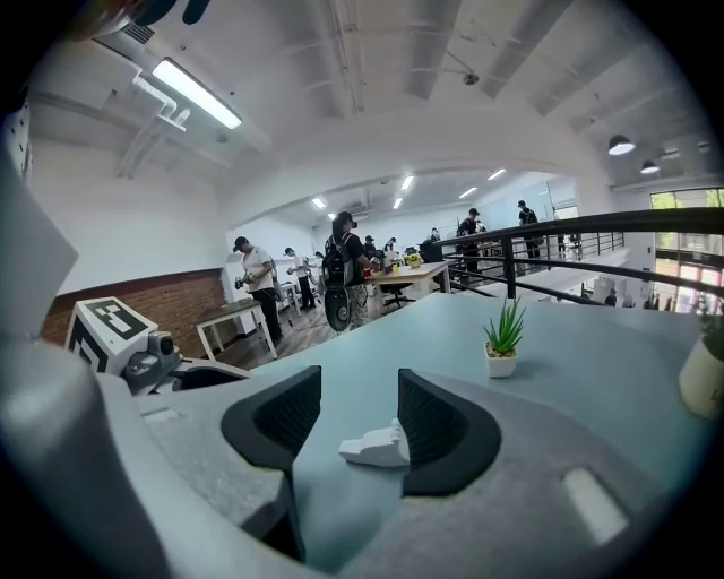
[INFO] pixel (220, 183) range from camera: 2.5 m.
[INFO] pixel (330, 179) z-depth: 2.4 m.
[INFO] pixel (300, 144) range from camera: 2.3 m.
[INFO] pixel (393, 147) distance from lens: 2.2 m.
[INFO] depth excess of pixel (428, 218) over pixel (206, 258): 2.6 m.
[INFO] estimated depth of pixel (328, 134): 2.3 m.
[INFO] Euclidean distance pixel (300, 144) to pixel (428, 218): 4.2 m.
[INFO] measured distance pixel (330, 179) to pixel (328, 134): 0.9 m.
